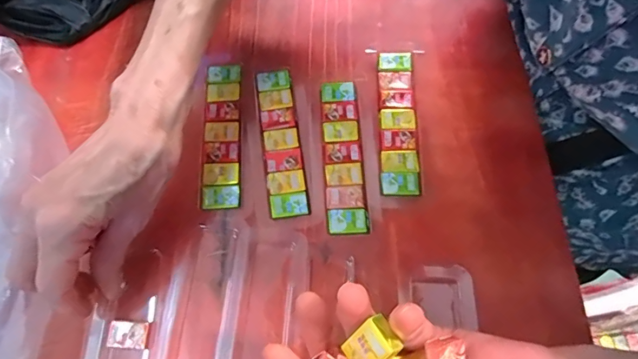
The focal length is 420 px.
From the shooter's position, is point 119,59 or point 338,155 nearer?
point 338,155

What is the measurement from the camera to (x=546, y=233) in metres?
0.295

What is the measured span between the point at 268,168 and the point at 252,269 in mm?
71

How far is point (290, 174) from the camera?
0.299m

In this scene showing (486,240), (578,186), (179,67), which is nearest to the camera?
(179,67)

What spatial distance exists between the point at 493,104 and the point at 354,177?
4.96 inches

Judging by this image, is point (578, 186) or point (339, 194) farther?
point (578, 186)

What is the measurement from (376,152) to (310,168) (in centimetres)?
5.0

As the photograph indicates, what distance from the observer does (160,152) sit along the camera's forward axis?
230 mm

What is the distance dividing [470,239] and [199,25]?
222mm

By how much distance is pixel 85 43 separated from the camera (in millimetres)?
344

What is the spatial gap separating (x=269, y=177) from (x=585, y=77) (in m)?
0.204

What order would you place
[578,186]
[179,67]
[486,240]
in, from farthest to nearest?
[578,186] > [486,240] > [179,67]

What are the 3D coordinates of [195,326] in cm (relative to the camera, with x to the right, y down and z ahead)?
(-8.0, 9.4, 26.9)

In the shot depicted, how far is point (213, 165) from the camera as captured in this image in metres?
0.300

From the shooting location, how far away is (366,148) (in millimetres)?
308

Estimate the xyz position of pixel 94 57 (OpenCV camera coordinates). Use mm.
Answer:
(-191, -104, 342)

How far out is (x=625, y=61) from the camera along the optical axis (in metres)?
0.236

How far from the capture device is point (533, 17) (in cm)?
26.7

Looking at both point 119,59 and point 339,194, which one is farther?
point 119,59

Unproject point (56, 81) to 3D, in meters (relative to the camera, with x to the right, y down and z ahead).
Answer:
(-0.215, -0.080, 0.328)

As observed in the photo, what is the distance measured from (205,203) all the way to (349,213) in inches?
3.92

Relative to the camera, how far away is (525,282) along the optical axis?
28.3 centimetres
